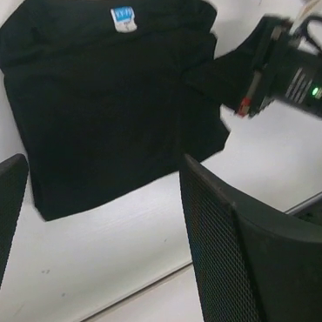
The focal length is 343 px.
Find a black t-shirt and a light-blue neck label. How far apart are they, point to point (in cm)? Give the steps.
Black t-shirt: at (106, 90), depth: about 36.3 cm
Light-blue neck label: at (123, 18), depth: about 36.0 cm
Difference across the image: about 7.8 cm
Depth difference = 36.3 - 36.0 = 0.3 cm
Total distance = sqrt(difference across the image^2 + depth difference^2) = sqrt(7.8^2 + 0.3^2) = 7.8 cm
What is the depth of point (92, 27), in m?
0.344
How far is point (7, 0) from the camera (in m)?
0.305
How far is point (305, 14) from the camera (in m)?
0.311
